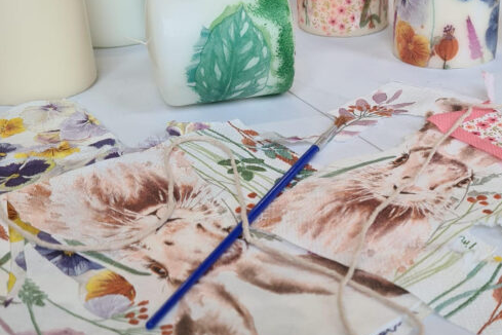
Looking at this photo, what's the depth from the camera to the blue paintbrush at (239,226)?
about 48.7 centimetres
